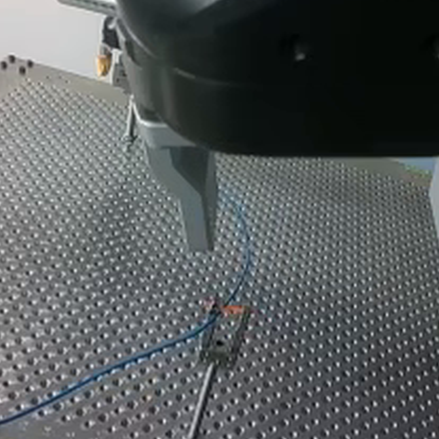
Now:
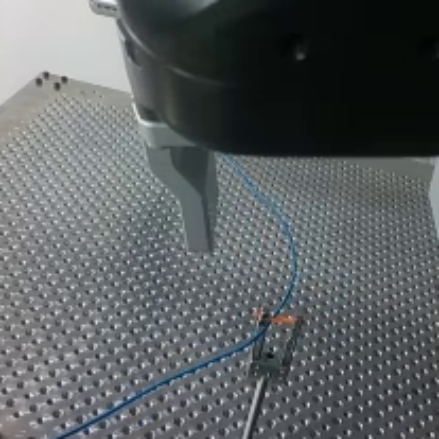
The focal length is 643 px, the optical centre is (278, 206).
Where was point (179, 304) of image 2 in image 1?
[137, 291]
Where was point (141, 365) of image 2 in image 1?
[97, 350]
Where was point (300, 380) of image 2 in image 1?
[252, 367]
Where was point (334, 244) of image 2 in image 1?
[292, 236]
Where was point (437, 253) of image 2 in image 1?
[392, 246]
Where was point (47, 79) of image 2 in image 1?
[13, 63]
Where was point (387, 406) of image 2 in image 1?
[334, 392]
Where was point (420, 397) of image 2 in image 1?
[367, 384]
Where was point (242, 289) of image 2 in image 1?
[200, 278]
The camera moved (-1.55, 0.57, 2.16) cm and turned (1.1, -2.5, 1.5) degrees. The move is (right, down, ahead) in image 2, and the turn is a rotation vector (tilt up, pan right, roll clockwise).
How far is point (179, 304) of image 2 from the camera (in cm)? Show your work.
In image 1: (137, 291)
Lens distortion: small
With the camera's turn undone = (137, 291) rotated by (-1.1, 2.5, -1.5) degrees = (168, 306)
Parallax in x = 168 - 179 = -11 px
Pixels from centre = 168 - 278 = -110 px
Depth = (focal length * move right - pixels from centre * move ahead) / parallax = (643 * (-1.55) - (-110) * 2.16) / (-11) = (-996.65 - (-237.6)) / (-11) = -759.05 / (-11) = 69.0 cm
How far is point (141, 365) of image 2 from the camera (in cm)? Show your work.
In image 1: (97, 350)
Lens distortion: small
With the camera's turn undone = (97, 350) rotated by (-1.1, 2.5, -1.5) degrees = (130, 366)
Parallax in x = 130 - 141 = -11 px
Pixels from centre = 130 - 278 = -148 px
Depth = (focal length * move right - pixels from centre * move ahead) / parallax = (643 * (-1.55) - (-148) * 2.16) / (-11) = (-996.65 - (-319.68)) / (-11) = -676.97 / (-11) = 61.5 cm
